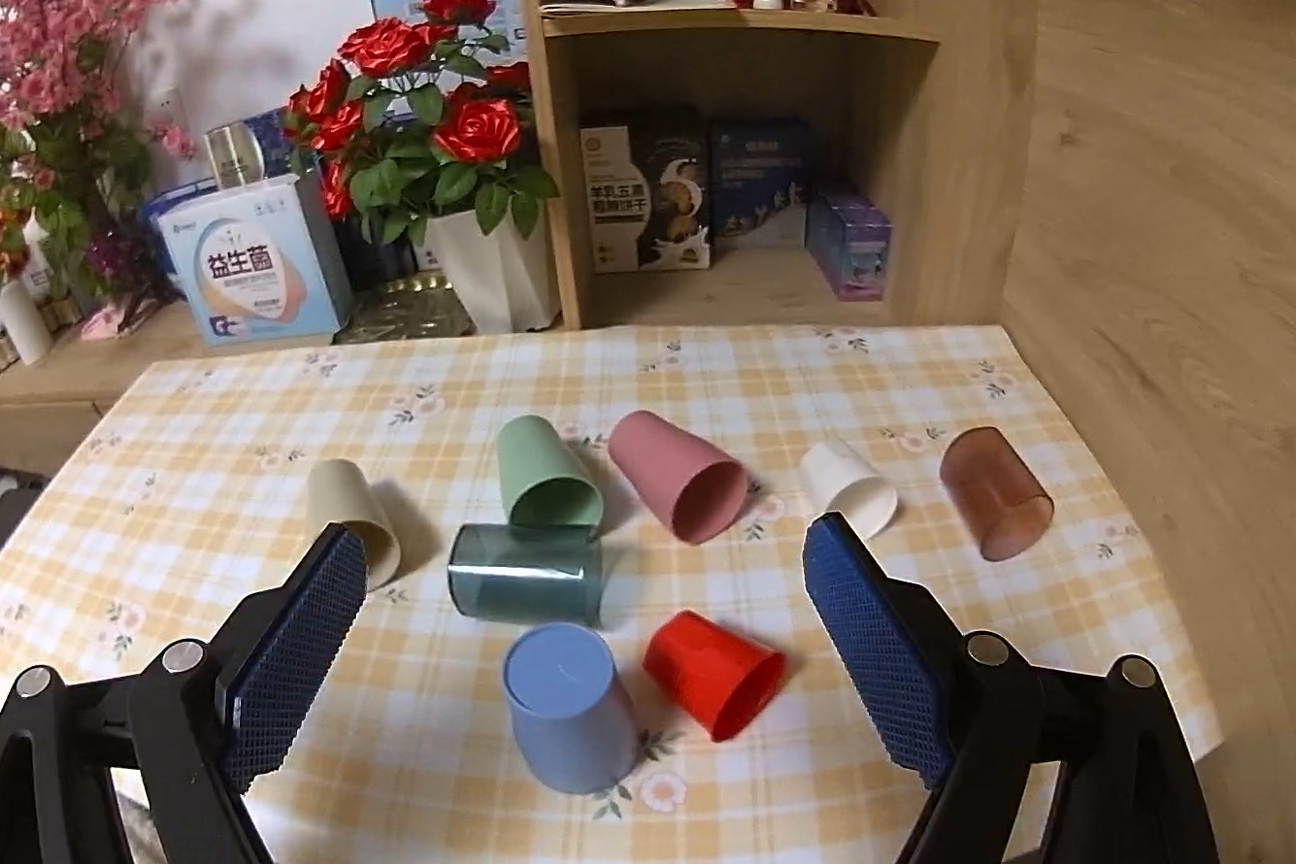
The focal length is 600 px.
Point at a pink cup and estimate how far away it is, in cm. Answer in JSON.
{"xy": [683, 462], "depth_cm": 41.3}
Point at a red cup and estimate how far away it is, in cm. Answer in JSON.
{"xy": [721, 677], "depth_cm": 28.4}
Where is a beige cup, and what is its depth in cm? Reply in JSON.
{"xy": [338, 488], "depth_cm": 43.0}
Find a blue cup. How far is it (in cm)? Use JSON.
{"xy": [570, 707], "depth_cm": 23.9}
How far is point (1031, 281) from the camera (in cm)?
54.3
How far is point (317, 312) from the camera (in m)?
0.821
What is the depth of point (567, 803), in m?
0.280
